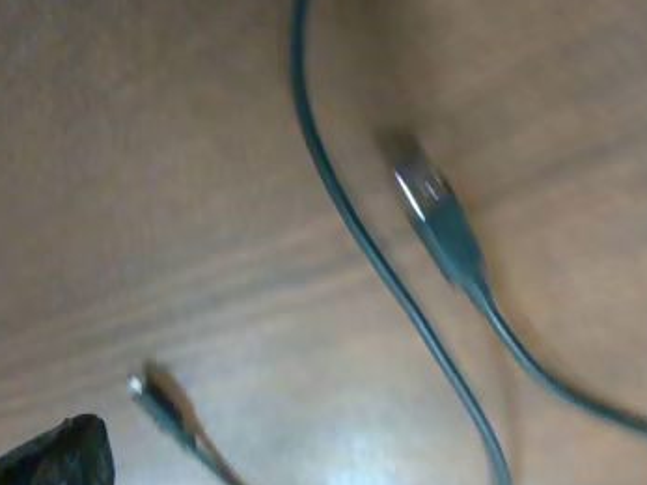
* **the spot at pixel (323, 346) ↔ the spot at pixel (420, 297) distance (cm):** 4.6
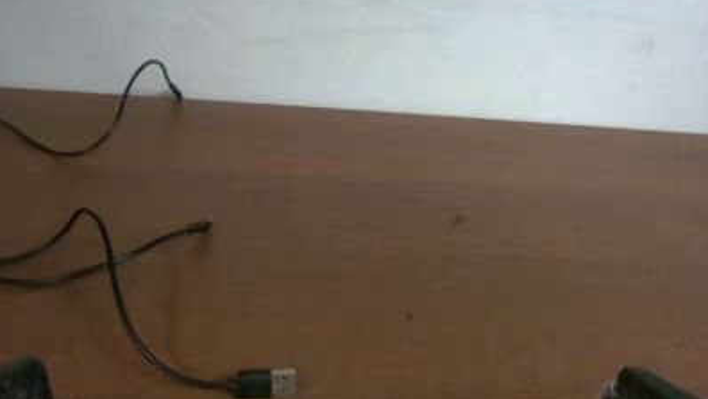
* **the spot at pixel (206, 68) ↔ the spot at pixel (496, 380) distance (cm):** 42.7
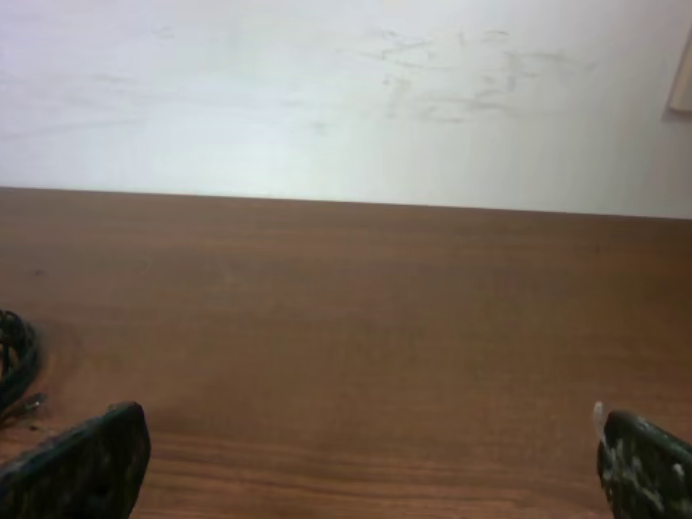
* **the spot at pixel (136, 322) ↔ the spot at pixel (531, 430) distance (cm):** 32.0
